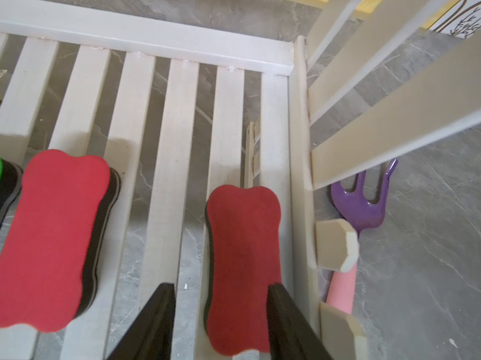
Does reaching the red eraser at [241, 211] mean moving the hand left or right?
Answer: right
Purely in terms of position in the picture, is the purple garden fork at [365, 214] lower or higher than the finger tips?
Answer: higher
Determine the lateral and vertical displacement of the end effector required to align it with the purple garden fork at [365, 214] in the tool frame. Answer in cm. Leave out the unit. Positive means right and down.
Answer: (17.6, 9.3)
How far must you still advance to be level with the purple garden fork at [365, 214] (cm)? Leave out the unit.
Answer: 16.7
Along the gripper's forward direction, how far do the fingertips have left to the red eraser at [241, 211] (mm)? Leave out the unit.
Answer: 33
